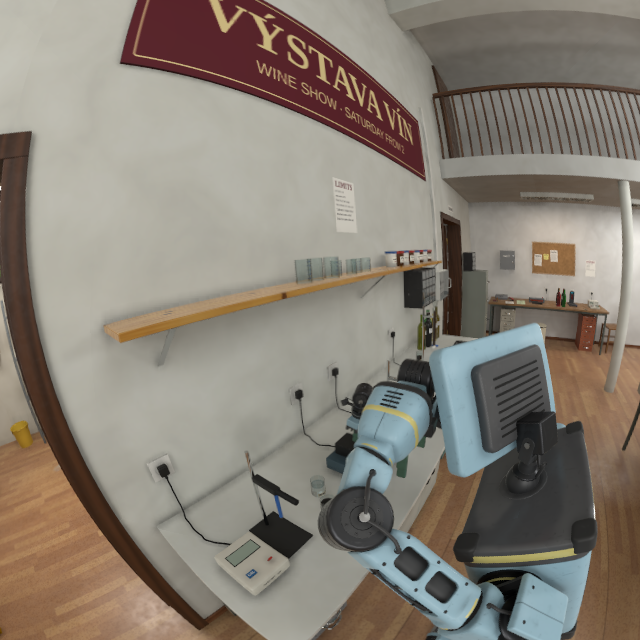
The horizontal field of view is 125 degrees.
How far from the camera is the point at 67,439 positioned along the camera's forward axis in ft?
1.764

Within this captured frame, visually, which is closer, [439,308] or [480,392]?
[480,392]

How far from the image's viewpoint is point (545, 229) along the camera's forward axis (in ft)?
13.384

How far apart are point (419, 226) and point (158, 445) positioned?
2.580m

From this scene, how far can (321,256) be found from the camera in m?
1.385

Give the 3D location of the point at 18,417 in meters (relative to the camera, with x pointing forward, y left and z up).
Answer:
(2.149, 3.861, -1.249)

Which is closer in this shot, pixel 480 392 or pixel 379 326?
pixel 480 392

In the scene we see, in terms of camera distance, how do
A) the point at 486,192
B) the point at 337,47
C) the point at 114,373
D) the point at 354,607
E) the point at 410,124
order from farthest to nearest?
the point at 486,192, the point at 410,124, the point at 337,47, the point at 354,607, the point at 114,373

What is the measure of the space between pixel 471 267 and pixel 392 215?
289.1 centimetres

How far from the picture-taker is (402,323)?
2.290 m

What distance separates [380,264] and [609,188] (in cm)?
367.6

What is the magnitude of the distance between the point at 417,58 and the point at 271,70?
3.320m

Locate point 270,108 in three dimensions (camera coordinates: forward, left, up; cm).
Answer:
(101.6, 21.3, 90.9)

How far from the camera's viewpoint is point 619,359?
2.209 metres

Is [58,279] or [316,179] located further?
[316,179]

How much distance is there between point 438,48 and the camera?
9.392 ft

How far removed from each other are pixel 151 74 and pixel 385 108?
186.1 cm

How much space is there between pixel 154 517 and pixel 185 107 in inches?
55.76

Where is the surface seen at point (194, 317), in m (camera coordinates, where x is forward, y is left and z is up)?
(0.679, 0.311, 0.006)

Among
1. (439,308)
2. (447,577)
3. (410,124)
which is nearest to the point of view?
(447,577)

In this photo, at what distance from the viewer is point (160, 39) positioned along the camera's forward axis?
1.821 ft

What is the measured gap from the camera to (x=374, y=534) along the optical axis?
307mm

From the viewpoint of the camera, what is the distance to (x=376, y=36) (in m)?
1.746
